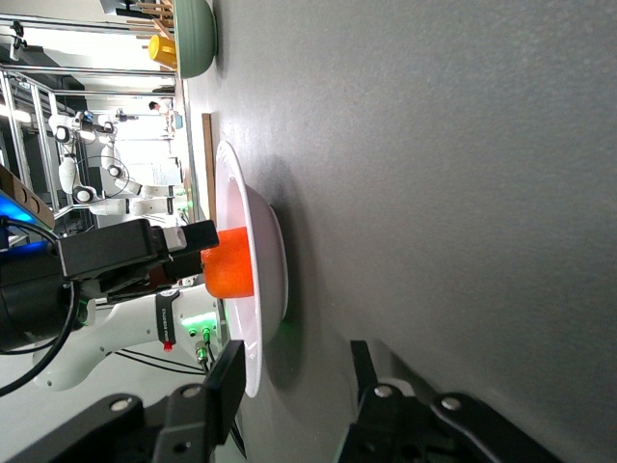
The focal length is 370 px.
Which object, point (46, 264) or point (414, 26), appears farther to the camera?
point (46, 264)

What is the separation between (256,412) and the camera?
1.668 ft

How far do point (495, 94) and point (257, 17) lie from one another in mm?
276

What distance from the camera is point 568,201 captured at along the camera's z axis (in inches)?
3.06

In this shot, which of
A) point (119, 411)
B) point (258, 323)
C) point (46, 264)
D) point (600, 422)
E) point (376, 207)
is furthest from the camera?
point (46, 264)

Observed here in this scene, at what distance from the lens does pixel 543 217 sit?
8.3 cm

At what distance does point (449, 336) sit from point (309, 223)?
12.9 centimetres

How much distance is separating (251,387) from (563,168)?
0.27 meters

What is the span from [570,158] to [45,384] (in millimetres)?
990

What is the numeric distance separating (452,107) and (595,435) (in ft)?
0.28

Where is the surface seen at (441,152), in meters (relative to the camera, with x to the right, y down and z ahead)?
(0.039, -0.024, 0.113)

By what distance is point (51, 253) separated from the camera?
0.28 m

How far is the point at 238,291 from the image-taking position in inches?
12.73

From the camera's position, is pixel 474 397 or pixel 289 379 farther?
pixel 289 379

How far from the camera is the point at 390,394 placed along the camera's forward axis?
4.42 inches

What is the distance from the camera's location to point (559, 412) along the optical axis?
8.4cm

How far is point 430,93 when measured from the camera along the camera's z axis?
11.5 centimetres

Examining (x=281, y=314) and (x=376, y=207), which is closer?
(x=376, y=207)

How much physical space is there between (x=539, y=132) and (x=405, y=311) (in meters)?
0.08

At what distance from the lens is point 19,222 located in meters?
0.30

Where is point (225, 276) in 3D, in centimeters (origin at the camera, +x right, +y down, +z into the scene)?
(-7.2, 3.6, 31.4)

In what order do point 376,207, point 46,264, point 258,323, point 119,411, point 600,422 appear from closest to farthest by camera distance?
point 600,422 < point 119,411 < point 376,207 < point 258,323 < point 46,264

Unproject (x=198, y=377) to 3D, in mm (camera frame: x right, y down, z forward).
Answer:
(-295, 376, 966)
